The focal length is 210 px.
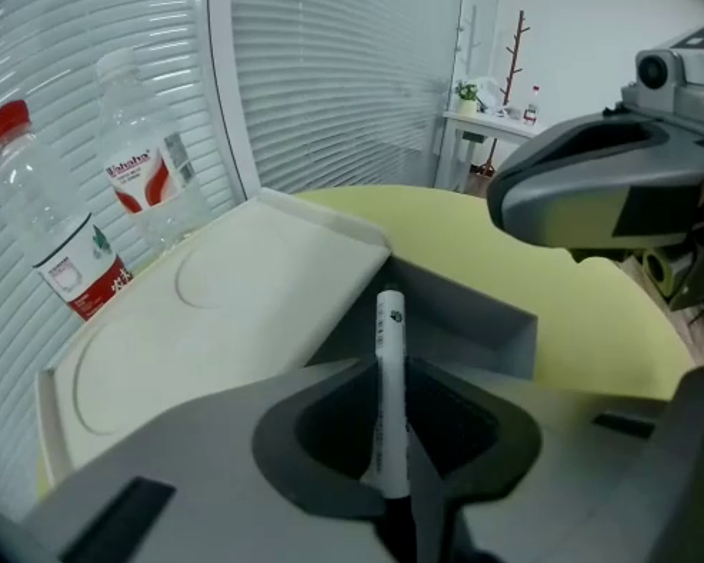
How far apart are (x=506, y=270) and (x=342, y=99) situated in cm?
52.1

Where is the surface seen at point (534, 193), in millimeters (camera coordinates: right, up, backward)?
(59, 28, -51)

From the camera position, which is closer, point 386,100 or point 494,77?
point 386,100

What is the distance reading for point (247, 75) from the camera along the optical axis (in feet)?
0.83

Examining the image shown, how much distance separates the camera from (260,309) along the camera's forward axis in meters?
0.12

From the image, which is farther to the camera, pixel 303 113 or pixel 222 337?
pixel 303 113

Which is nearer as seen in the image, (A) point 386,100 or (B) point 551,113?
(A) point 386,100

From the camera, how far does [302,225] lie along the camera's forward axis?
6.52 inches

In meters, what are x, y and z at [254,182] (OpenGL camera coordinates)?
(-0.183, 0.175, -0.362)

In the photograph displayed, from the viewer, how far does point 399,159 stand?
0.75 m

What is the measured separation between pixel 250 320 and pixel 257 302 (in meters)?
0.01

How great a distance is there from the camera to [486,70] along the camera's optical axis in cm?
110.2

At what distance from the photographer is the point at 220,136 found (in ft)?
0.95

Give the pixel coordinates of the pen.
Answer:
(387, 329)

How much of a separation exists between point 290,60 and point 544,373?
58.7cm

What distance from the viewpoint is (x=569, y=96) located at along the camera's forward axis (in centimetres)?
88.7

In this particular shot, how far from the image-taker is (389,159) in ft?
2.31

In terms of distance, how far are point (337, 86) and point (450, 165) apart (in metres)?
0.91
